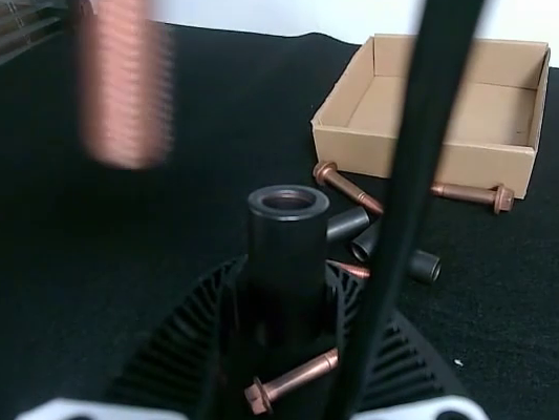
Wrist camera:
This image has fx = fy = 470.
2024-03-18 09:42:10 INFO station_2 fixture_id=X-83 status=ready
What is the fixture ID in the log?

The fixture ID is X-83.

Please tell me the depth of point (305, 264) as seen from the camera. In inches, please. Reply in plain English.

It's about 4.3 inches away.

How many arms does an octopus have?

An octopus has eight arms.

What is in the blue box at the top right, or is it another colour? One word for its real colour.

Brown

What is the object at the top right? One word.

Box

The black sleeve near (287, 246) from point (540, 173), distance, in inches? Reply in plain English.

~11.1 inches

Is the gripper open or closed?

The gripper is closed around a black sleeve.

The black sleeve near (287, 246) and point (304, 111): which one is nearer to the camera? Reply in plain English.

The black sleeve near (287, 246) is closest.

